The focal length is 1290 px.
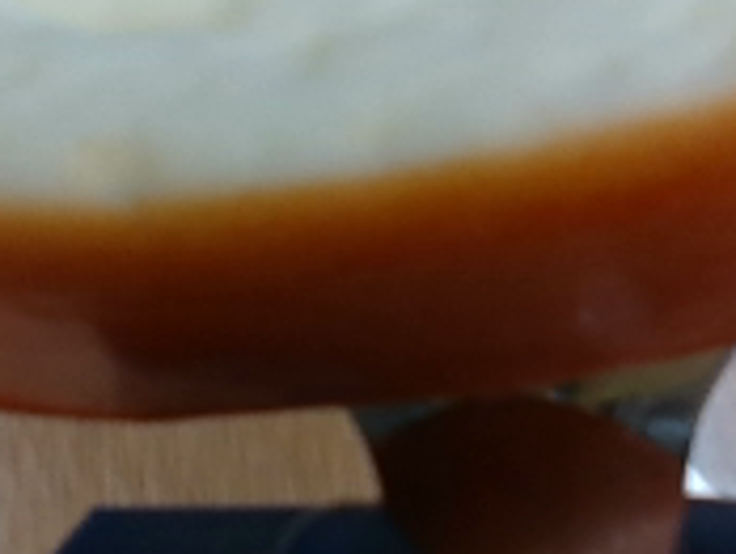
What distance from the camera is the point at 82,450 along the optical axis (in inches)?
9.74

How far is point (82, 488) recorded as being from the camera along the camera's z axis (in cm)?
24.6

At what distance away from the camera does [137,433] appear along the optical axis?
9.76 inches

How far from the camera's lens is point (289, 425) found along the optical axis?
0.810ft

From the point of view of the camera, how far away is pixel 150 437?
24.8cm
